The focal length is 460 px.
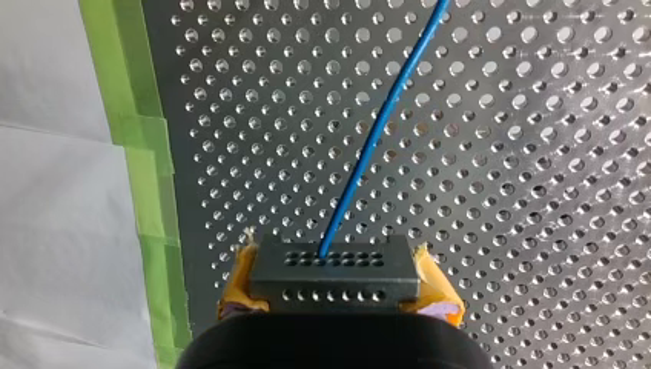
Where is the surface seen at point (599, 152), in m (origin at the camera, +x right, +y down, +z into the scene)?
(0.174, -0.029, 0.298)

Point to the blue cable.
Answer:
(376, 129)

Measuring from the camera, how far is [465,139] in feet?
1.021

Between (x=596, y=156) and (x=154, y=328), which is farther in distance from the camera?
(x=154, y=328)

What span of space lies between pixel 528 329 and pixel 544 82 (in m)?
0.191

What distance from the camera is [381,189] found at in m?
0.340

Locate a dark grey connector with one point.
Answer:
(335, 269)

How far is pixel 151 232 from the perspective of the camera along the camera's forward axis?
40.7 cm

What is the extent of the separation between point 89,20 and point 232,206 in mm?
170

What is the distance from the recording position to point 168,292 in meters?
0.432

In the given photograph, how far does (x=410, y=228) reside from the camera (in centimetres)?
34.8

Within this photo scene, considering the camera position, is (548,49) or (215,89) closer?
(548,49)

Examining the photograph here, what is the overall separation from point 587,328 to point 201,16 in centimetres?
36.3

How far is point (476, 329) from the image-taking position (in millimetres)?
373

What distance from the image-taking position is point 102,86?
0.356m

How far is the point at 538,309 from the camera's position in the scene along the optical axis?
1.159ft

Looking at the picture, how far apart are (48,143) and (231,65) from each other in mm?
189

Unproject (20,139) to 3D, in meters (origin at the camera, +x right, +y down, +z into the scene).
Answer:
(-0.265, -0.050, 0.400)

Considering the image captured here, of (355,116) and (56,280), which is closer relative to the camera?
(355,116)
